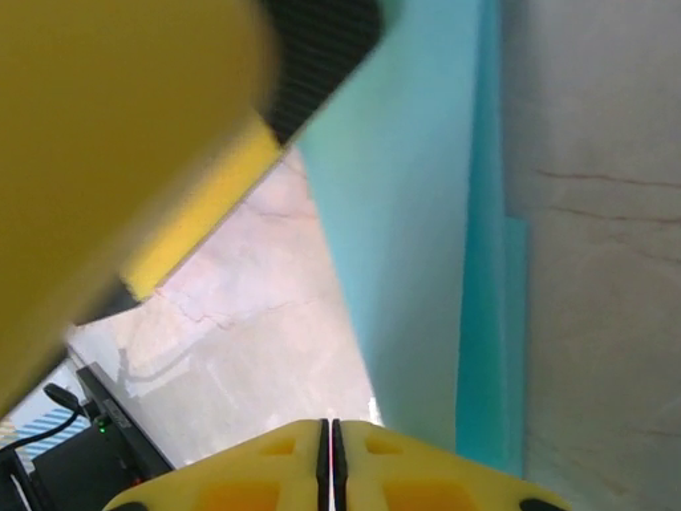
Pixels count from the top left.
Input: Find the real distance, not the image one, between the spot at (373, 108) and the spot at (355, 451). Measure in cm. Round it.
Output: Straight-line distance, the spot at (373, 108) to the spot at (355, 451): 5 centimetres.
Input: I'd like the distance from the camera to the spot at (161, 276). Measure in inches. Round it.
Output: Seen from the camera, the spot at (161, 276) lies at a depth of 3 inches.
